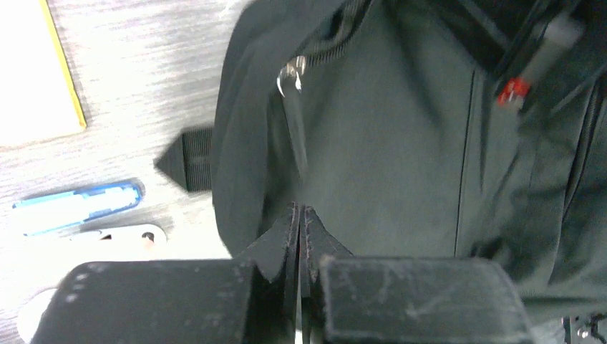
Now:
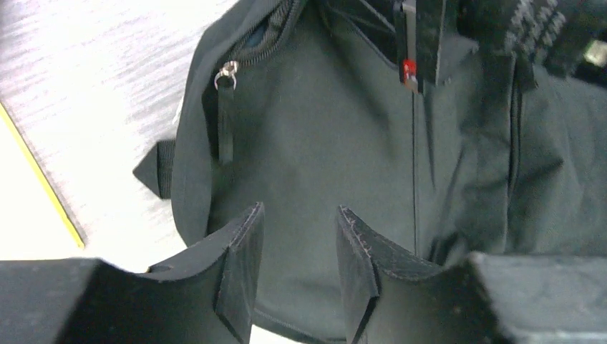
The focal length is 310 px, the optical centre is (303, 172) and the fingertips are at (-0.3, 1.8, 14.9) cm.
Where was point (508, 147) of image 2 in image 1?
[572, 154]
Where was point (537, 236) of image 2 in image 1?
[594, 249]
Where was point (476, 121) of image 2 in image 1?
[539, 124]
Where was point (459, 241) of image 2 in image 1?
[503, 247]
